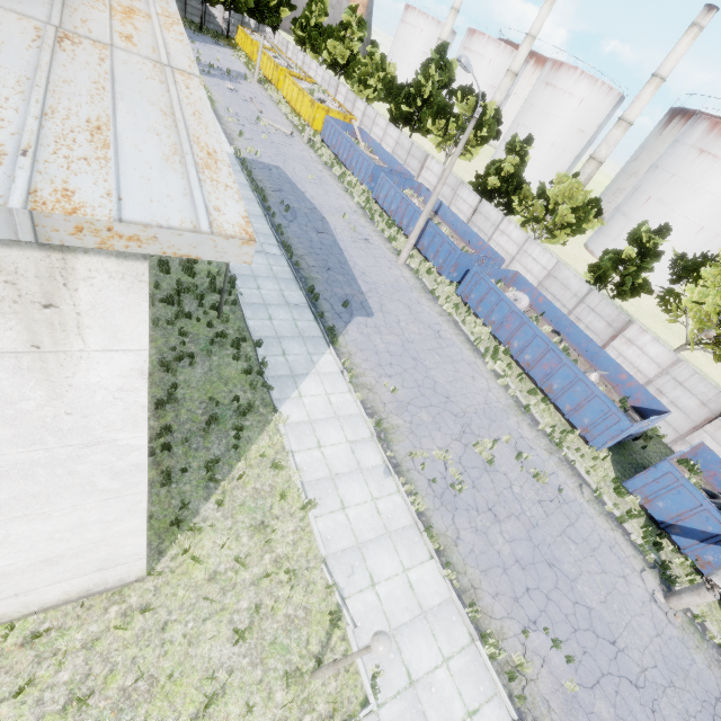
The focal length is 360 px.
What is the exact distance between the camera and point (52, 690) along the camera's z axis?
19.5ft

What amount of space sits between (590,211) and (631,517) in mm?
21373

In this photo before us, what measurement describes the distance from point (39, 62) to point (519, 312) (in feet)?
65.4

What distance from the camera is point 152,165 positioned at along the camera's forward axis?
248 centimetres

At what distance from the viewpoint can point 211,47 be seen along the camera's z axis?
50.2 metres

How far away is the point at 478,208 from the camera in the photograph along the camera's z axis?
29.8 meters

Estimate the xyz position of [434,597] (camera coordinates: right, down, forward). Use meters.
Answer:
(1.91, 6.13, 9.32)

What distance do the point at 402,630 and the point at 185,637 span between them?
478 centimetres

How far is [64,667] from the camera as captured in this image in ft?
20.3

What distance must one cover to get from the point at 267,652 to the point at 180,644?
1.68 m

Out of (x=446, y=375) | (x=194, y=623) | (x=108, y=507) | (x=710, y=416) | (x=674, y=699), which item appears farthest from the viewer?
(x=710, y=416)

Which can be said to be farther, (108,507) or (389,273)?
(389,273)

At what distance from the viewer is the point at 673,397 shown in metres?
19.6

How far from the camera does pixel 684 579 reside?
521 inches

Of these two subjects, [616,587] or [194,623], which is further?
[616,587]

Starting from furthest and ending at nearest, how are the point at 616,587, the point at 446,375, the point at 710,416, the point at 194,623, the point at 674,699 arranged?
the point at 710,416
the point at 446,375
the point at 616,587
the point at 674,699
the point at 194,623

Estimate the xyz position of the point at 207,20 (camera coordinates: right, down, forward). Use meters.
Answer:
(-25.66, -57.09, 60.59)

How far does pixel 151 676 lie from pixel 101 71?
8953 millimetres

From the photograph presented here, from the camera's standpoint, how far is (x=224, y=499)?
8703 millimetres

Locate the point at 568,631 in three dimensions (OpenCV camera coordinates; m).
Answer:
(5.83, 7.60, 10.11)

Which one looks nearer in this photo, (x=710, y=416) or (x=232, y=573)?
(x=232, y=573)

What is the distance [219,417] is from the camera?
408 inches

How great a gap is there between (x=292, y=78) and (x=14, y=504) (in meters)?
51.5
